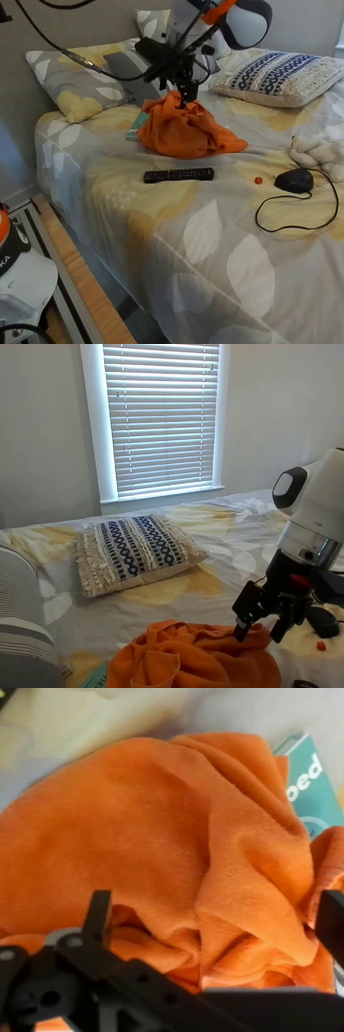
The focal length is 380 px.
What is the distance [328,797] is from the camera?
445 millimetres

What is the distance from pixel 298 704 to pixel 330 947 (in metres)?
0.323

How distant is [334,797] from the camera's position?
17.79 inches

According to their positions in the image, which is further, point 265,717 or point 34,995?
point 265,717

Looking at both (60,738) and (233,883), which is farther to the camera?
(60,738)

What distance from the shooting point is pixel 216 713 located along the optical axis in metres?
0.359

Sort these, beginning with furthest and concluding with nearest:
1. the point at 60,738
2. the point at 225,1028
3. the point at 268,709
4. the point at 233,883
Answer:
the point at 268,709
the point at 60,738
the point at 233,883
the point at 225,1028

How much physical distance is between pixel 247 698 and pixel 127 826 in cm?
19.7

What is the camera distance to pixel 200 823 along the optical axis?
0.264m

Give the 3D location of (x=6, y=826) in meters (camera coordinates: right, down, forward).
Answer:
(-0.116, -0.024, 0.258)

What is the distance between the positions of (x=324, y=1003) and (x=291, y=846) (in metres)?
0.165

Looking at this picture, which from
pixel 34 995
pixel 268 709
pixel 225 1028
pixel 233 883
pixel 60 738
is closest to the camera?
pixel 225 1028

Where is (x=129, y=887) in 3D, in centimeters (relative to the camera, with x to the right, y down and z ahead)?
(-2.9, 1.9, 25.5)

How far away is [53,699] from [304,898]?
0.235 metres

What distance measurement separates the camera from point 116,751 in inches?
10.57

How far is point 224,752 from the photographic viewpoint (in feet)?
0.914

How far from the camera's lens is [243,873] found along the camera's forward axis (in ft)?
0.798

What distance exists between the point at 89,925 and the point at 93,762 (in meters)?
0.173

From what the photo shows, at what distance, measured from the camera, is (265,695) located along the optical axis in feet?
1.248

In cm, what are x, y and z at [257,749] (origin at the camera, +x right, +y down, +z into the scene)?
(6.2, -8.1, 28.7)

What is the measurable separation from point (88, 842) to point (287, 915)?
141 mm

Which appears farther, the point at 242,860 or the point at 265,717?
the point at 265,717

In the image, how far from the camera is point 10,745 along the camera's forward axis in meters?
0.282
